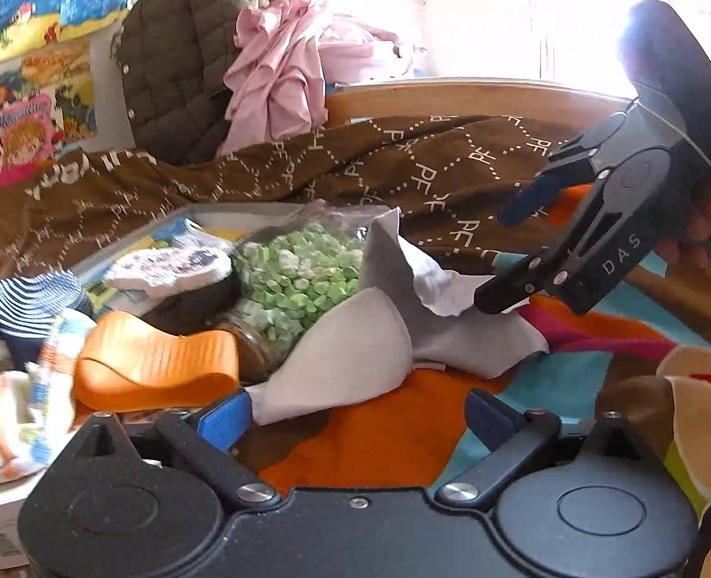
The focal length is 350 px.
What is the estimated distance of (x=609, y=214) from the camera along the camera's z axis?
114mm

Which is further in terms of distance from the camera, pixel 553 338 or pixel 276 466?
pixel 553 338

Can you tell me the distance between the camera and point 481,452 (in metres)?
0.146

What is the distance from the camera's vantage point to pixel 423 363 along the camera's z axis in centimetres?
19.7

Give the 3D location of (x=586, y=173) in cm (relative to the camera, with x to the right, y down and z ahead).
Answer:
(14.1, -7.3, 17.1)

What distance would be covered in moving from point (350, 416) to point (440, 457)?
0.181 ft

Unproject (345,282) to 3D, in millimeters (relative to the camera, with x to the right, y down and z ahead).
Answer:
(-6, -4, 237)

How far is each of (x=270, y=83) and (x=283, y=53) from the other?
0.075m

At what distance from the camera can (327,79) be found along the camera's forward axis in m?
0.586

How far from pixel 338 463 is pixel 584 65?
2879mm

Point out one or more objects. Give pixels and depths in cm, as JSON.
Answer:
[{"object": "grey cloth", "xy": [345, 360], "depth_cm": 19.3}, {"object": "bedspread", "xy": [355, 446], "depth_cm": 16.8}]

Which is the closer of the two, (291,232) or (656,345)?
(656,345)

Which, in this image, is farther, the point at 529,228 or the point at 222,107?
the point at 222,107

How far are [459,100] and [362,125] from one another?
0.568 feet

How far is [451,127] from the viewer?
40.7cm

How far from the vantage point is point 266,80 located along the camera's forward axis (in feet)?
1.766

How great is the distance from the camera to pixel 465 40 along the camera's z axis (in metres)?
2.232

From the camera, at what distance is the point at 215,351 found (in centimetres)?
17.7
